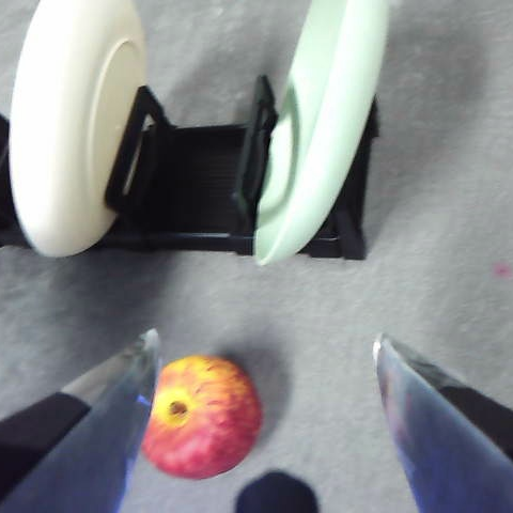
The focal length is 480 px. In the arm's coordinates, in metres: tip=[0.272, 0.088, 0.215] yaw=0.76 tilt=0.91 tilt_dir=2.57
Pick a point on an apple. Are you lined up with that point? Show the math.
Apple: pixel (203, 414)
Going straight down, the gripper lands at: (364, 458)
Error right in the picture ≈ -0.081 m
Error up in the picture ≈ 0.019 m
Picture right, in the arm's axes = (cos(yaw), sin(yaw)) = (cos(0.76), sin(0.76)) = (0.725, 0.689)
Picture up, in the arm's axes = (-sin(yaw), cos(yaw)) = (-0.689, 0.725)
Move = error right * picture right + error up * picture up = -0.081 * (0.725, 0.689) + 0.019 * (-0.689, 0.725) = (-0.072, -0.042) m
Target = tip + move = (0.272, 0.088) + (-0.072, -0.042) = (0.200, 0.046) m
Length of the move = sqrt((-0.072)^2 + (-0.042)^2) = 0.083 m
Lined up (within 0.02 m)? 0.083 >= 0.02, so no
